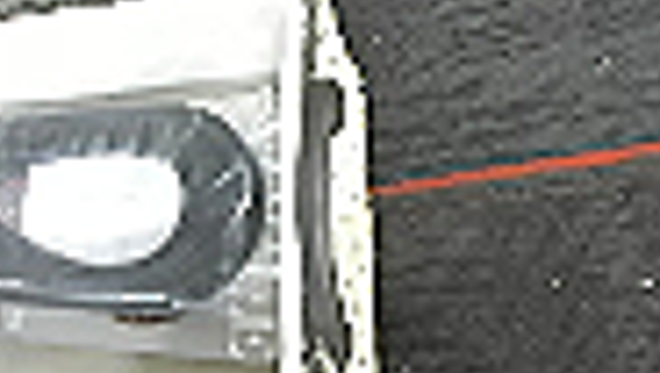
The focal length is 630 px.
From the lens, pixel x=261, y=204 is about 16.2 in away.
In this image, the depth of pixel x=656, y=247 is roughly 16.7 in.
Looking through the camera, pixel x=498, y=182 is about 18.0 in away.
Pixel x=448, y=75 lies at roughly 19.0 in from the camera.
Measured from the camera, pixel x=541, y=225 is 17.5 in away.
